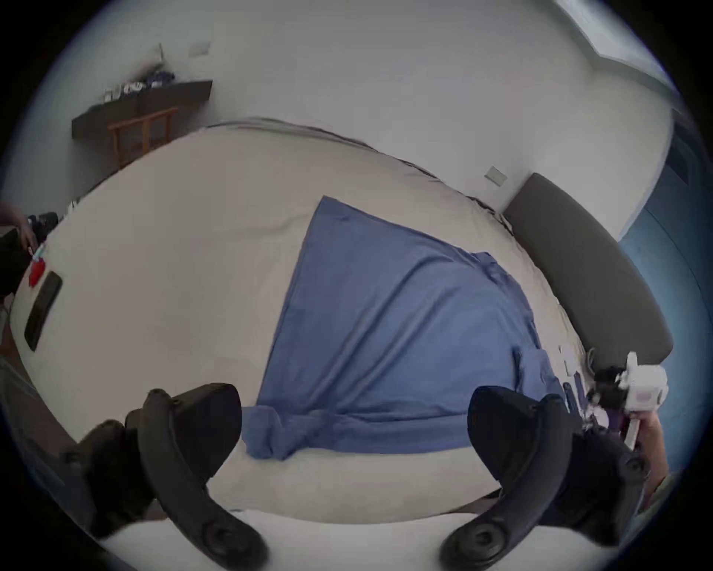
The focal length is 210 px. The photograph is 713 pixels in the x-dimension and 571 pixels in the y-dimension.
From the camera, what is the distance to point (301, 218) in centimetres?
40.1

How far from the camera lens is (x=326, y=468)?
0.536ft

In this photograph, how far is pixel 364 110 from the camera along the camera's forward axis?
936 millimetres

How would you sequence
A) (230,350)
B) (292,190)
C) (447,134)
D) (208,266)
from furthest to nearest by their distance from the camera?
(447,134) > (292,190) > (208,266) > (230,350)

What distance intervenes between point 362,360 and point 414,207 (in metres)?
0.576

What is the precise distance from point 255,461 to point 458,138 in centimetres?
158.2

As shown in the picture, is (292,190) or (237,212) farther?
(292,190)

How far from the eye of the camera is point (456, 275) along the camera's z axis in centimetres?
48.2

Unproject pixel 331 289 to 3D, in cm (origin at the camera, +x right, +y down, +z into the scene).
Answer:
(-3.8, 0.5, 31.5)

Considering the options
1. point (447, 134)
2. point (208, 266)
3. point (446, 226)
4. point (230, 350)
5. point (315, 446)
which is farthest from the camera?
point (447, 134)

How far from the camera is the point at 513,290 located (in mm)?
556

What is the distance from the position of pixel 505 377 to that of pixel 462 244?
17.37 inches

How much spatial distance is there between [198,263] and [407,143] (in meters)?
1.298

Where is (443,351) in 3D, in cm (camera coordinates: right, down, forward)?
(14.1, 10.6, 31.7)

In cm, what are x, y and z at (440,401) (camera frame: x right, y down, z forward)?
(11.9, 16.3, 25.7)

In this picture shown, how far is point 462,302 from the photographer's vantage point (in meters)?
0.424

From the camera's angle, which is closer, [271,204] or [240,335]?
[240,335]

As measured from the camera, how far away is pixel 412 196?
74.7cm

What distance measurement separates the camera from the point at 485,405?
0.226 feet

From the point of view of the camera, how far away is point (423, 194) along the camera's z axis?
0.817m

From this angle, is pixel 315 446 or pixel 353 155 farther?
pixel 353 155

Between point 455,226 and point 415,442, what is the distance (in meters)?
0.722

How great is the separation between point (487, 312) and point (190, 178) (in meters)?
0.784
